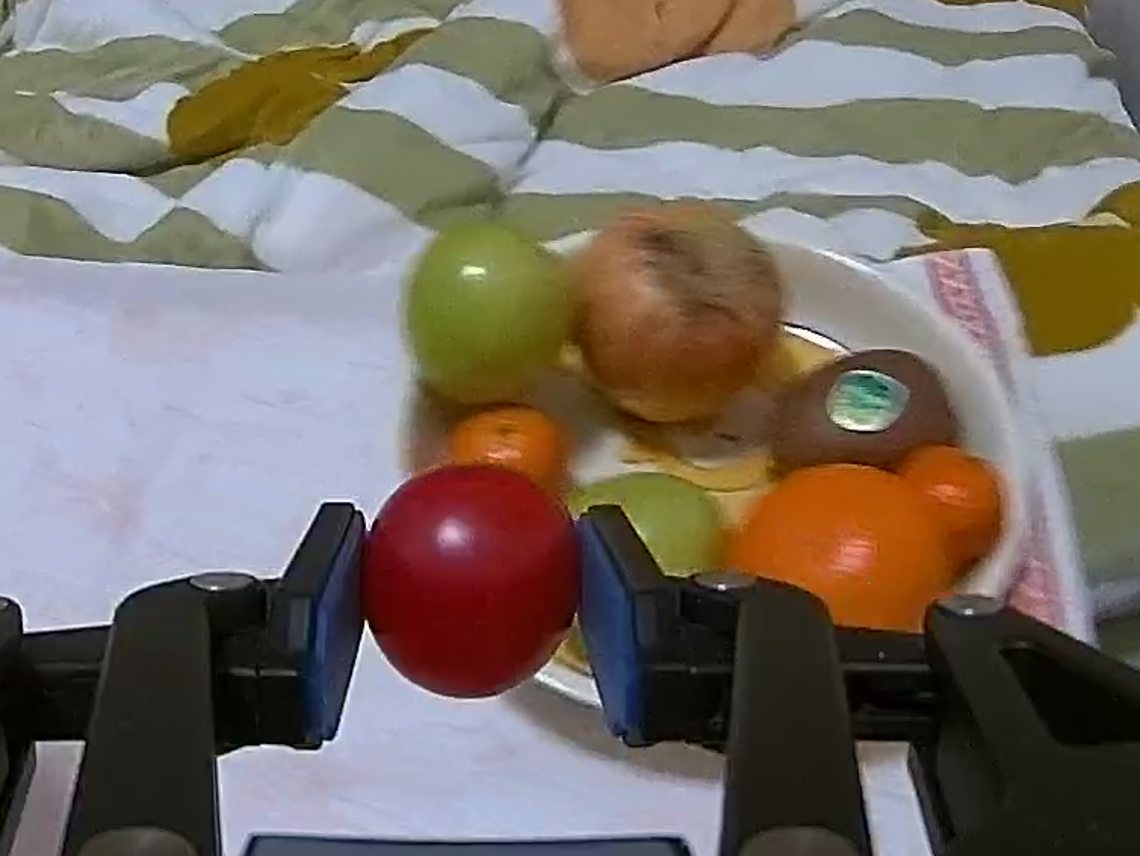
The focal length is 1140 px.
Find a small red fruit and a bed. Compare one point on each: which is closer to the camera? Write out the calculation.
Small red fruit: pixel (472, 601), depth ≈ 12.9 cm
Bed: pixel (108, 127), depth ≈ 85.7 cm
Compare the depths: 12.9 < 85.7
Answer: small red fruit
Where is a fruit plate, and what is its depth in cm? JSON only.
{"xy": [930, 316], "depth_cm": 36.8}
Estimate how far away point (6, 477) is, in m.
0.378
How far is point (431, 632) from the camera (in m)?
0.130
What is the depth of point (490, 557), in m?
0.130
